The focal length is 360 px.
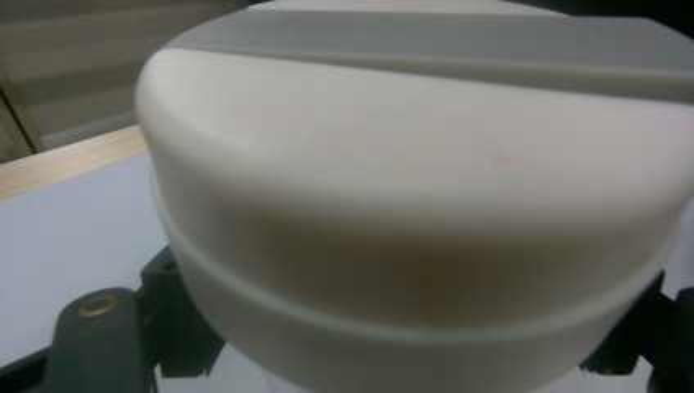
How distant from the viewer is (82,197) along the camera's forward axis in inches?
9.62

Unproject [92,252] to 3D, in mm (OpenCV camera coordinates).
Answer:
(-148, 33, 205)

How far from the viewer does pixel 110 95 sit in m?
1.226

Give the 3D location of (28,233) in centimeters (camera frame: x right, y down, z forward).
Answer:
(-19.4, 2.2, 21.5)

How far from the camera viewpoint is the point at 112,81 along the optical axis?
120.9 centimetres

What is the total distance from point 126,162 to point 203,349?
0.840ft

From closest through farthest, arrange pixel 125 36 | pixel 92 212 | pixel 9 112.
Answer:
1. pixel 92 212
2. pixel 9 112
3. pixel 125 36

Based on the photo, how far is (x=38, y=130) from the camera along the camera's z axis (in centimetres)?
112.0

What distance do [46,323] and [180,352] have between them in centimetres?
14.6

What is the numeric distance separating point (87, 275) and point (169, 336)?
0.517ft

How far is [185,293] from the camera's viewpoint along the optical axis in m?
0.075

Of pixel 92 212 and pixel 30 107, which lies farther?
pixel 30 107

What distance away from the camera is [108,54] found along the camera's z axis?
1169 millimetres

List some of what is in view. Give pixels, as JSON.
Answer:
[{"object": "lid", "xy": [410, 203]}]

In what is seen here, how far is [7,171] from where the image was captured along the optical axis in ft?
0.990

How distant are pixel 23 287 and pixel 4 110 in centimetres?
124.0

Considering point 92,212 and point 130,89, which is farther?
point 130,89

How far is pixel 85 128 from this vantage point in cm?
121.4
